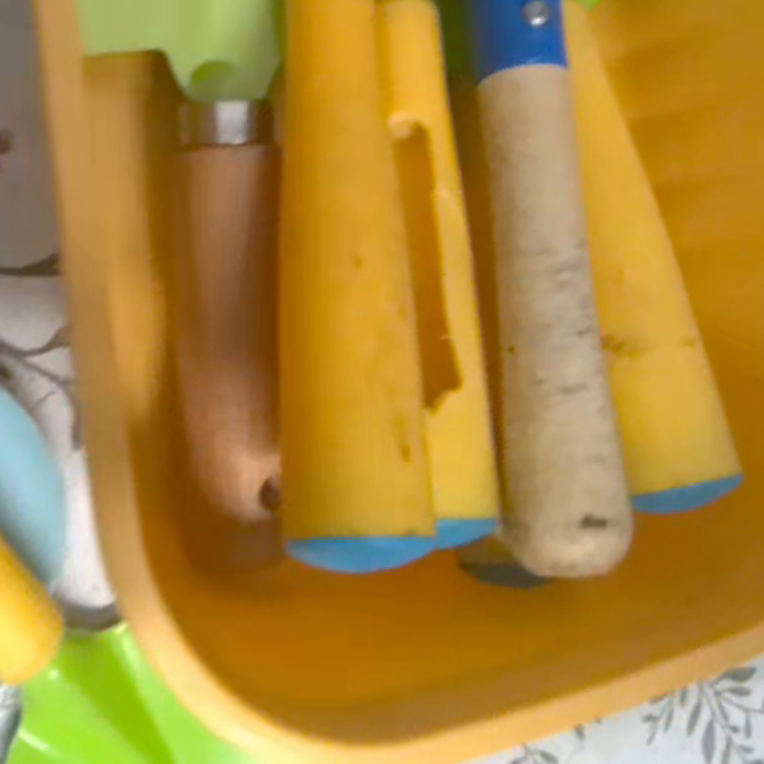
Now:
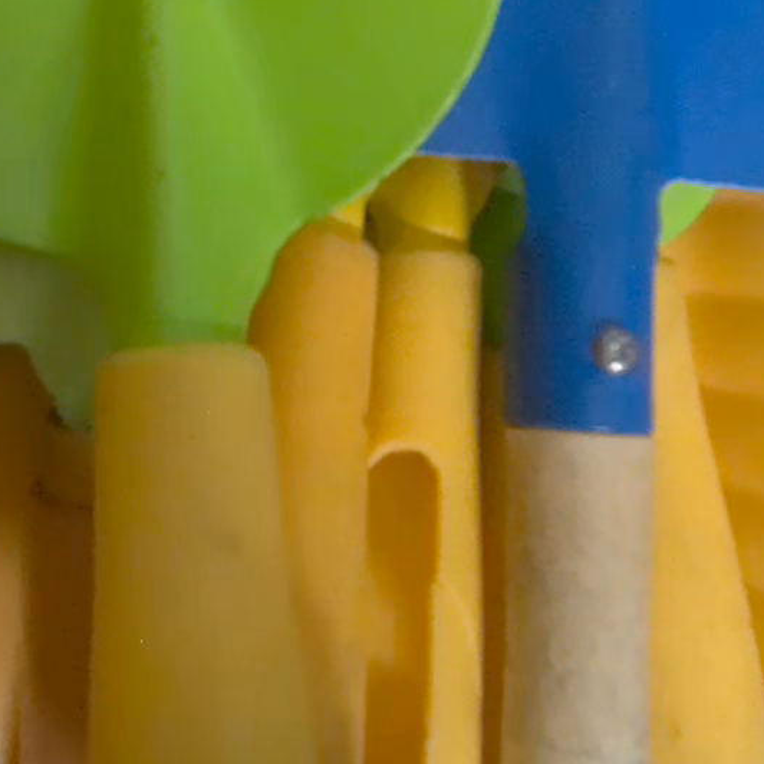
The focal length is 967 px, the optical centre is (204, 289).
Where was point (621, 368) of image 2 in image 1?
[540, 22]
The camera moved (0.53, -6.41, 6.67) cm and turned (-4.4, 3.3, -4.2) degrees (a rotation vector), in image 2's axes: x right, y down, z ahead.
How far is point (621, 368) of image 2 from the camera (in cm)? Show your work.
Match in image 1: (540, 22)
Lens distortion: small, but non-square pixels can throw off triangulation
Depth by eye ≈ 11.5 cm
